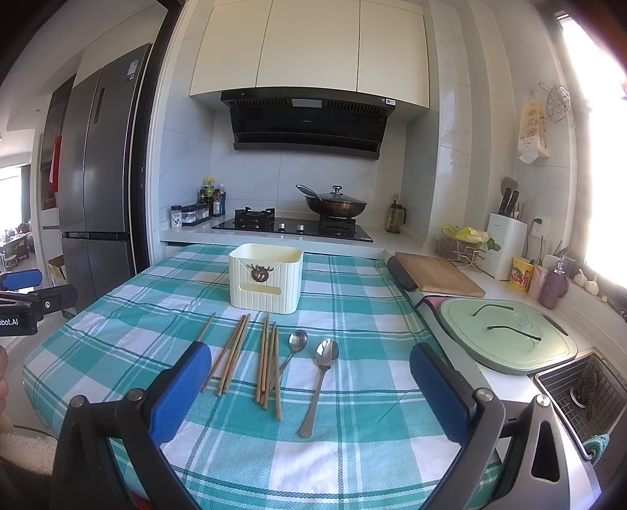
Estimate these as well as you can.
The cream utensil holder at (264, 273) measures 15.9 centimeters across.
The depth of the wooden cutting board at (432, 273) is 63.8 centimeters.
The camera sees the cream utensil holder at (264, 273) at a depth of 50.1 centimeters.
From where the picture was taken, the green lid at (504, 349) is about 30.1 centimeters away.
